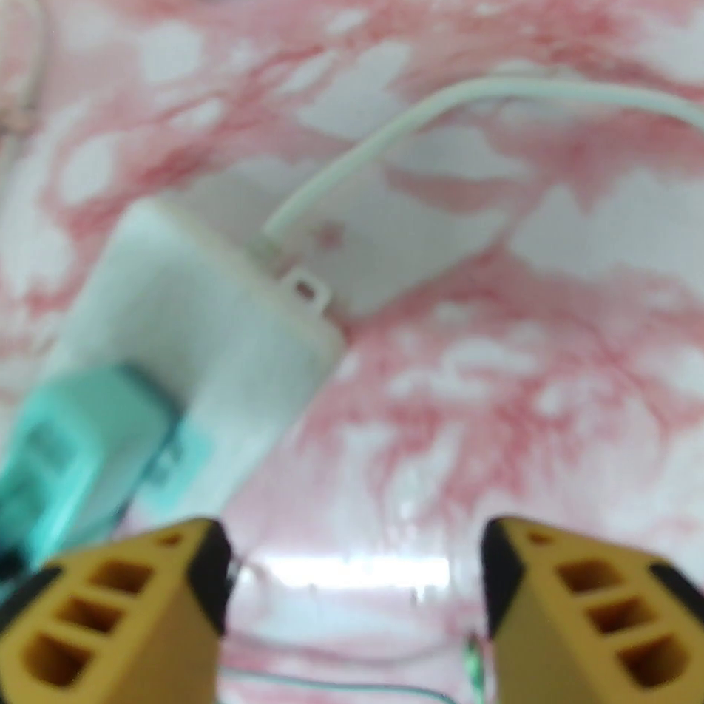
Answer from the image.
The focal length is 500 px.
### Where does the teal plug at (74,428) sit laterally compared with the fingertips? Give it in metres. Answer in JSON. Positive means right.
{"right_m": -0.062}

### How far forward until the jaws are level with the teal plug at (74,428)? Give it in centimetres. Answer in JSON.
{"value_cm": 1.2}

